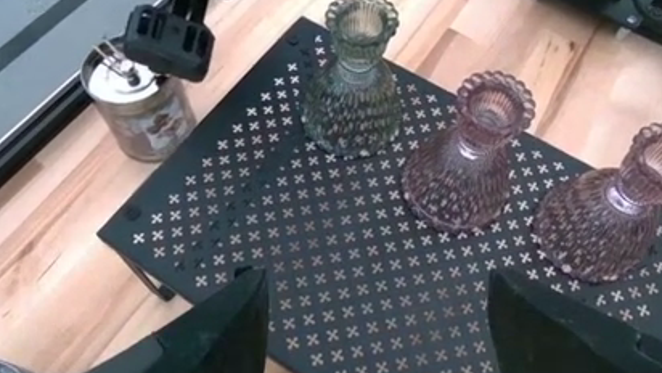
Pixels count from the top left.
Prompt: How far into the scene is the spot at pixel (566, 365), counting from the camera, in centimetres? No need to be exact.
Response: It's 8 cm away.

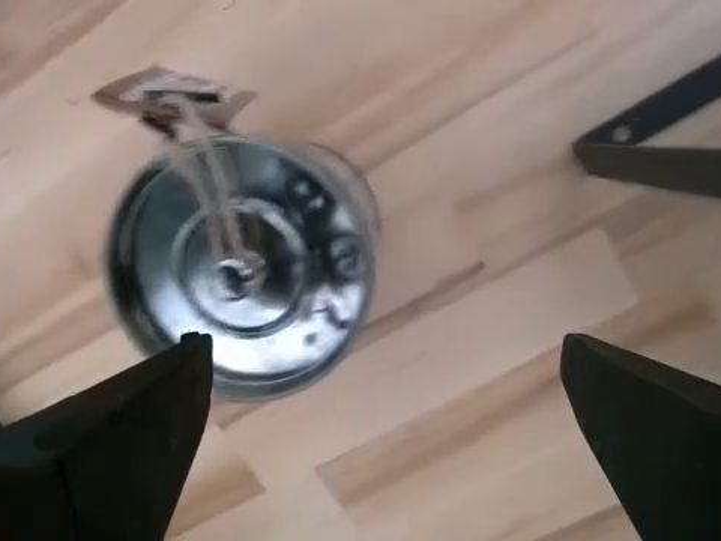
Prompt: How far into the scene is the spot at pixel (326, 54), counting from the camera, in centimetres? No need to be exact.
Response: It's 20 cm away.

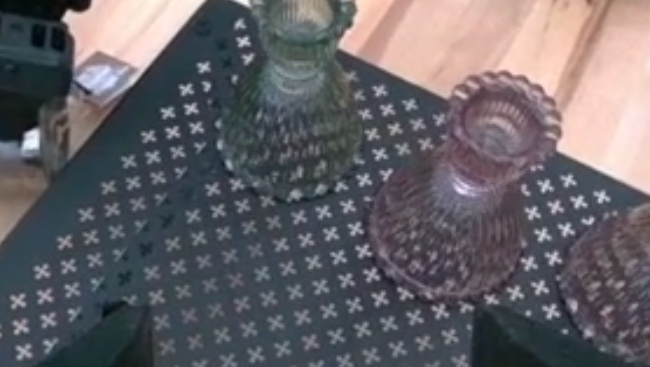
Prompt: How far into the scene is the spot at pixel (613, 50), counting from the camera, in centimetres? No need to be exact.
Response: It's 58 cm away.

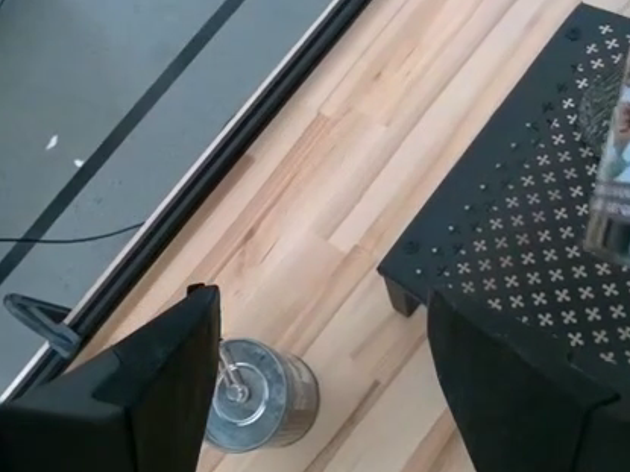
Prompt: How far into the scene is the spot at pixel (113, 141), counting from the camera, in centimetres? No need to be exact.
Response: It's 174 cm away.

